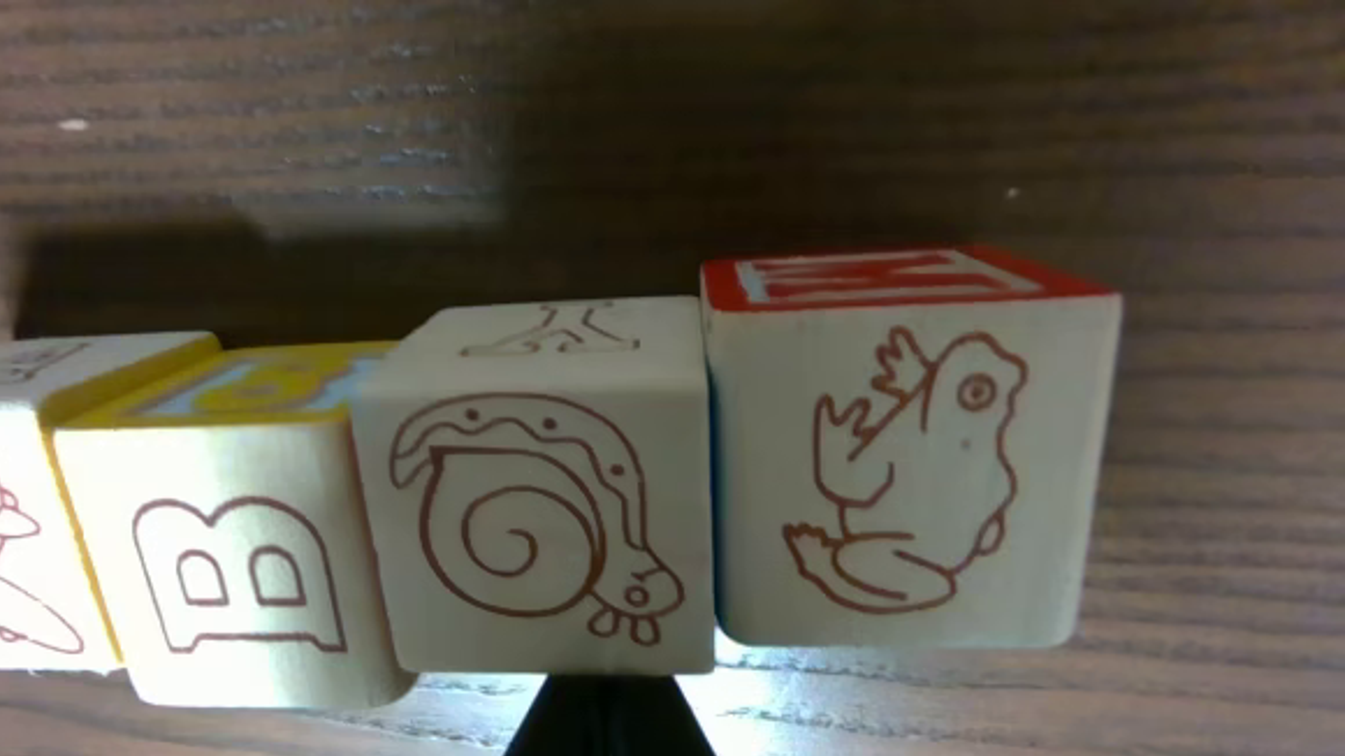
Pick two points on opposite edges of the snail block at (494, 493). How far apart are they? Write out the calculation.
Physical size ≈ 2.9 cm
Endpoints: (364, 500), (707, 484)
Size in the image = sqrt((707 - 364)^2 + (500 - 484)^2) = 343 px
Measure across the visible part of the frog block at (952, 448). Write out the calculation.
Physical size ≈ 2.9 cm
Endpoints: (717, 448), (1102, 448)
Size in the image = 1102 - 717 = 385 px
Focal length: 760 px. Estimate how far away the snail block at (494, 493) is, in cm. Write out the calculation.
Distance = focal length * physical size / size in the image = 760 * 2.9 / 343 = 6.4 cm
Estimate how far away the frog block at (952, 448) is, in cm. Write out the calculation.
Distance = focal length * physical size / size in the image = 760 * 2.9 / 385 = 5.7 cm
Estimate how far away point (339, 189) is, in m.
0.087
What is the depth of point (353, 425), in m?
0.064
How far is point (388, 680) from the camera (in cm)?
7.2
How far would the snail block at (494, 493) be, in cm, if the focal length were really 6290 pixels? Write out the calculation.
Distance = focal length * physical size / size in the image = 6290 * 2.9 / 343 = 53.2 cm
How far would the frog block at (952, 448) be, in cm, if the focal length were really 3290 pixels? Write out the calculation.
Distance = focal length * physical size / size in the image = 3290 * 2.9 / 385 = 24.8 cm
